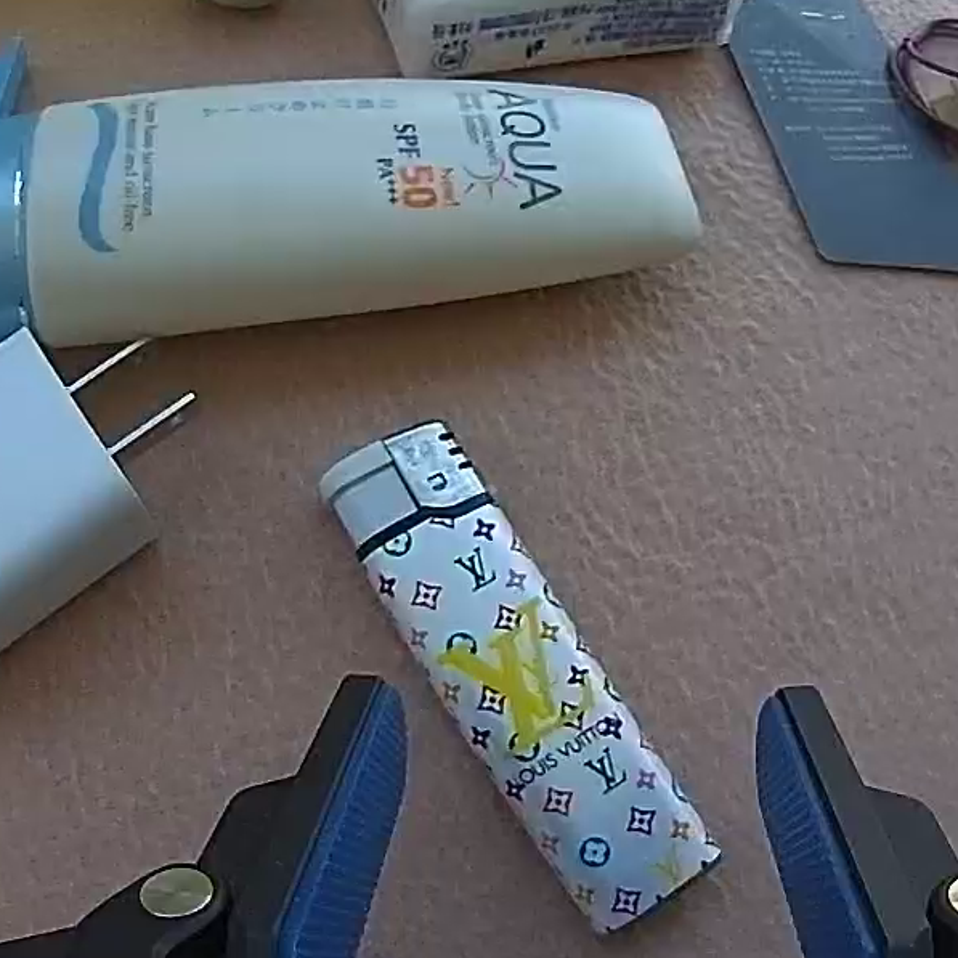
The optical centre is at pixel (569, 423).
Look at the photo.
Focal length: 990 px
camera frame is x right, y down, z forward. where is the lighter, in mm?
(-8, 36, 139)
